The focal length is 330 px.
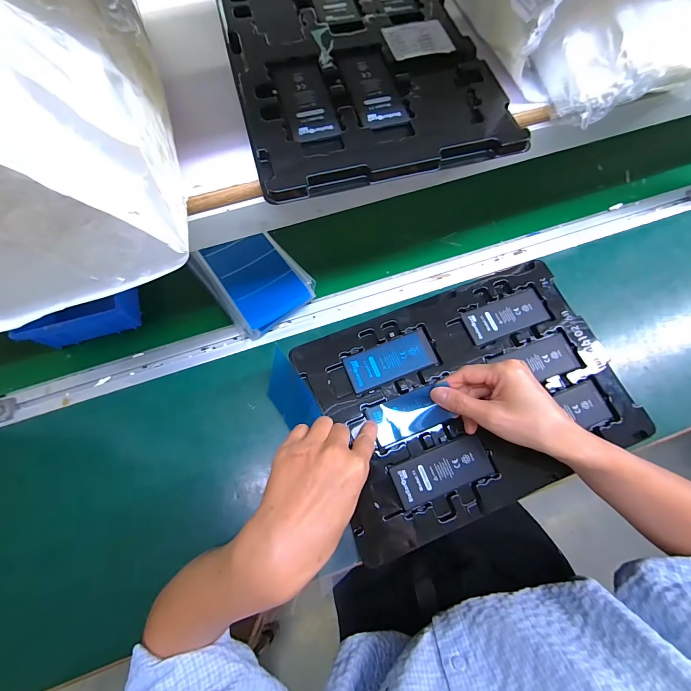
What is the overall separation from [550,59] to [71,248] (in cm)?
41.4

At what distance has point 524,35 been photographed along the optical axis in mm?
256

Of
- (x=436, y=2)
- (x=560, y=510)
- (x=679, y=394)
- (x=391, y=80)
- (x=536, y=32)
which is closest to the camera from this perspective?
(x=536, y=32)

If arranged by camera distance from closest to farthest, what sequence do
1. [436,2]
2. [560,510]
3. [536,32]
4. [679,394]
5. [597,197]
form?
[536,32], [436,2], [679,394], [597,197], [560,510]

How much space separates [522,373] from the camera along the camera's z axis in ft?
0.97

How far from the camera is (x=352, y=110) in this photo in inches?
11.41

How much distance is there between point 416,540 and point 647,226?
616 mm

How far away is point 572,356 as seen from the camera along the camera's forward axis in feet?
1.22

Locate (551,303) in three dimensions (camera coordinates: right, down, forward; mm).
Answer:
(246, -50, 393)

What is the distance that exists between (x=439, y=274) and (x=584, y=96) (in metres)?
0.26

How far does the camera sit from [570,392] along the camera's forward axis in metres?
0.36

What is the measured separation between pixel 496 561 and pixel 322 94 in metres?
0.61

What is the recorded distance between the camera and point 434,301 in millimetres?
393

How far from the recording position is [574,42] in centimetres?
27.2

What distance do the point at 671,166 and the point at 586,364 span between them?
49.3cm

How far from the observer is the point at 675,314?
485 mm

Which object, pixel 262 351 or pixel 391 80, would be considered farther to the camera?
pixel 262 351

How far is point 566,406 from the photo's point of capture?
0.36m

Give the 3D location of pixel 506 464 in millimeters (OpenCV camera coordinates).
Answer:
(166, 122, 337)

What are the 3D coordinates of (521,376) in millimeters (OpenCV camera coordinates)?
(157, 28, 293)

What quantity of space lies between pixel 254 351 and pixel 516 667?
39.9cm

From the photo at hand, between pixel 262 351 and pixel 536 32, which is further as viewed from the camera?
pixel 262 351

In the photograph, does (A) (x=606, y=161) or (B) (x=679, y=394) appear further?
(A) (x=606, y=161)
